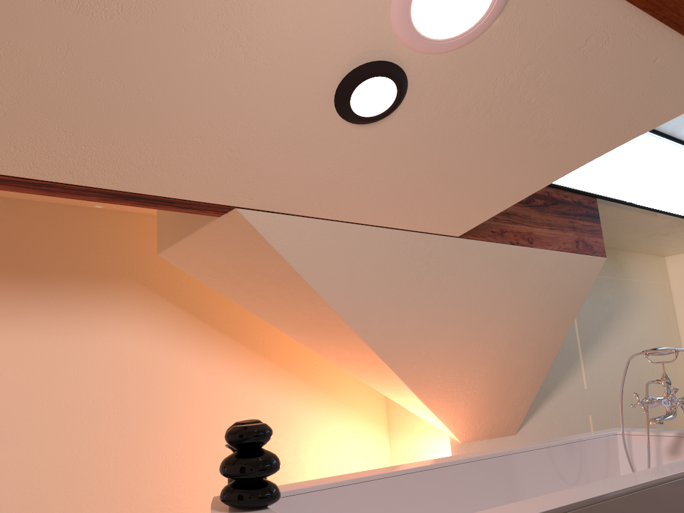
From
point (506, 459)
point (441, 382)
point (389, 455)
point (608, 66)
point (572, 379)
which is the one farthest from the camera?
point (572, 379)

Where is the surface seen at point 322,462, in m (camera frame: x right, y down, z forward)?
(-0.12, 1.10, 3.57)

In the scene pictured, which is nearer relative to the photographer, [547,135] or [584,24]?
[584,24]

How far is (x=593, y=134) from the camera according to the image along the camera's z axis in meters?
2.39

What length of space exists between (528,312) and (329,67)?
1.98m

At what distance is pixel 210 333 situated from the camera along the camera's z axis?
10.8 feet

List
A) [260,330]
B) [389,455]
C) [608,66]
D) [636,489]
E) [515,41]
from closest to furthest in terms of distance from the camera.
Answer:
[636,489], [515,41], [608,66], [260,330], [389,455]

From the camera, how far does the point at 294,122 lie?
5.99 ft

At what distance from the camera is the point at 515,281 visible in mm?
3007

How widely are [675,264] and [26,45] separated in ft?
18.1

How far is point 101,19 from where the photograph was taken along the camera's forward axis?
1.40m

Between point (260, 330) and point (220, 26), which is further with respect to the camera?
point (260, 330)

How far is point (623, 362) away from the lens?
468cm

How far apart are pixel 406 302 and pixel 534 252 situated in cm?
78

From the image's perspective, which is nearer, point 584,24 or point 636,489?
point 636,489

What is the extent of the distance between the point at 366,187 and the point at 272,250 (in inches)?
16.5

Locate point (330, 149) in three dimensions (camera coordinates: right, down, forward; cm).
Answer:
(-4, -43, 197)

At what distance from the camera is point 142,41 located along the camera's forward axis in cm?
147

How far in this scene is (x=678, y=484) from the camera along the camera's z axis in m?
1.62

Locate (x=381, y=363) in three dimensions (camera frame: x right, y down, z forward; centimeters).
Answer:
(19, 40, 282)

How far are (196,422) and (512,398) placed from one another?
1846mm

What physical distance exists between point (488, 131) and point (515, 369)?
5.54ft

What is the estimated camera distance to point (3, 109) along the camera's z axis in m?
1.47
